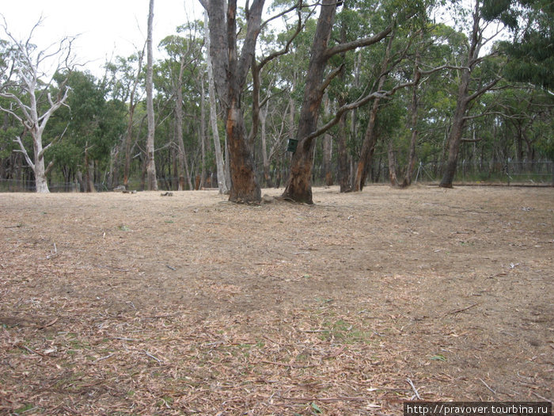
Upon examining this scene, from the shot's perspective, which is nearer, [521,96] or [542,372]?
[542,372]

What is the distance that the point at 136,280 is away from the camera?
413 cm

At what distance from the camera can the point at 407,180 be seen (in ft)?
58.0

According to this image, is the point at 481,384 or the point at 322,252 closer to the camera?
the point at 481,384

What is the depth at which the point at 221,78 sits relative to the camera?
8141 millimetres

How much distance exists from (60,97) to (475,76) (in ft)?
89.5

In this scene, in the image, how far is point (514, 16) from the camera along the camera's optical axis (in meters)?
13.0

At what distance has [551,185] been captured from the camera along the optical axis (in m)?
19.2

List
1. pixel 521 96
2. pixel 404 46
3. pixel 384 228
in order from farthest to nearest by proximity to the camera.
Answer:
pixel 521 96 → pixel 404 46 → pixel 384 228

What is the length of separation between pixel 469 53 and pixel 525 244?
14.2 meters

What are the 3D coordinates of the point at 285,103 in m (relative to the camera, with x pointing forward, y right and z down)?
(33.38, 0.65, -8.17)

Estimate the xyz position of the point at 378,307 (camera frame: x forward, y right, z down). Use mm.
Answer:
(3658, 871, 848)

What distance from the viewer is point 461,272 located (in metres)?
4.66

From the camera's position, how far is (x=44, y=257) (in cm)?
457

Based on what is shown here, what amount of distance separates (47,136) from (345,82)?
24.0 metres

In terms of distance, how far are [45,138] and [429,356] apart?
34205 mm

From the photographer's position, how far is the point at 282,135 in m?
33.9

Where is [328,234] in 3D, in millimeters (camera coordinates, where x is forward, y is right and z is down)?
(6609, 802, 404)

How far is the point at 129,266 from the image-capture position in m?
4.52

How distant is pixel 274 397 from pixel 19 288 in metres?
2.62

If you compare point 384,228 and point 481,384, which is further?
point 384,228

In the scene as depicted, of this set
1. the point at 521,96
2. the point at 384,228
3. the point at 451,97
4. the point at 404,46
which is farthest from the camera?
the point at 451,97

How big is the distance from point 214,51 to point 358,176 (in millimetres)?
8985
